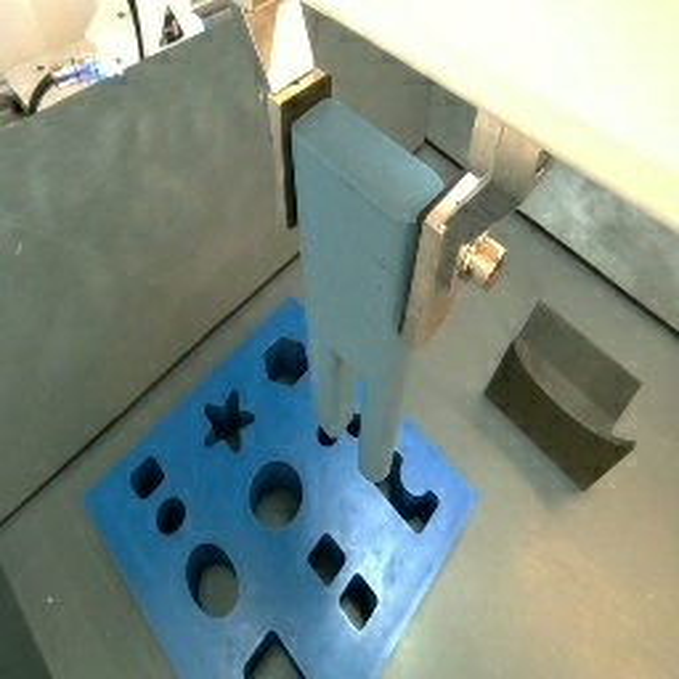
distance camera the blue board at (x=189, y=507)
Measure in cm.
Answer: Estimated at 32.5 centimetres.
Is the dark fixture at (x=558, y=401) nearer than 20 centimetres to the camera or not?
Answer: nope
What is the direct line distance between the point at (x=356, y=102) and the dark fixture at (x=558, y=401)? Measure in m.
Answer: About 0.363 metres apart.
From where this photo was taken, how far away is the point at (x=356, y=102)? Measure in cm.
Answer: About 53.8 centimetres.
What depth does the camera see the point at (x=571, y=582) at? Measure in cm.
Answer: 36.4 centimetres from the camera.
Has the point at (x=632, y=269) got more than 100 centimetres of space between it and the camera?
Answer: nope
